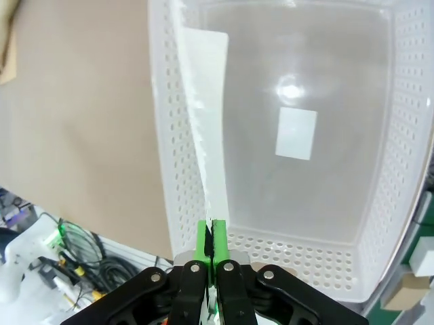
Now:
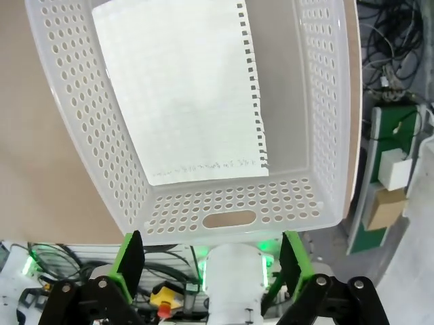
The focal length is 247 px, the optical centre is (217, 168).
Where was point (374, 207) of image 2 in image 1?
[396, 289]
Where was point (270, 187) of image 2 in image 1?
[317, 252]
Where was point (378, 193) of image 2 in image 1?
[404, 276]
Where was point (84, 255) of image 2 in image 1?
[111, 249]
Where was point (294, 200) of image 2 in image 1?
[334, 271]
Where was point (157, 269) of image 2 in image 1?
hidden
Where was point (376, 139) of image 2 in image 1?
[418, 223]
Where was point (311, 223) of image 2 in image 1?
[342, 295]
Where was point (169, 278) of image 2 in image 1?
hidden
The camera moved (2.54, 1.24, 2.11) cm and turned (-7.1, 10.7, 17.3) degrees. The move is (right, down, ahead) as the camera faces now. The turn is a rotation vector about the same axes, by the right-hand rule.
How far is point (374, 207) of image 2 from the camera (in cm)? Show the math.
Match in image 1: (396, 289)
Lens distortion: too large to triangulate
Estimated depth ≈ 100.1 cm
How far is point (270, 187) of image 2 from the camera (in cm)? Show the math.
Match in image 1: (317, 252)
Lens distortion: too large to triangulate
Estimated depth ≈ 26.1 cm
